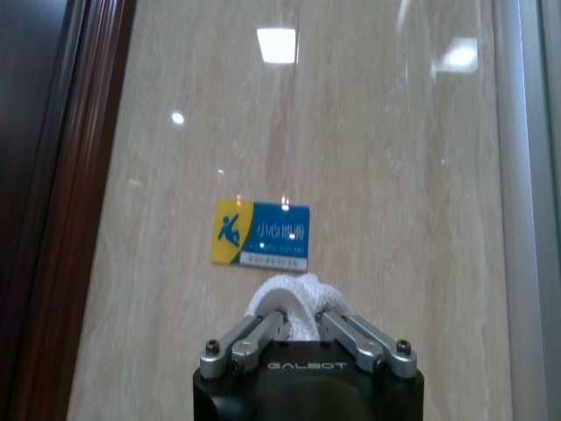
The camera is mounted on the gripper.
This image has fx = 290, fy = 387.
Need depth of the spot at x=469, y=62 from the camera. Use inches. 14.6in
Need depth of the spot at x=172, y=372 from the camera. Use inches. 13.5in
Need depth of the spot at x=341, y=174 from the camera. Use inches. 14.3in
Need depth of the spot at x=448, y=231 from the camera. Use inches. 13.4in
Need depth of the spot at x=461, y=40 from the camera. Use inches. 14.8in
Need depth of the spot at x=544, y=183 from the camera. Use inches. 12.0in
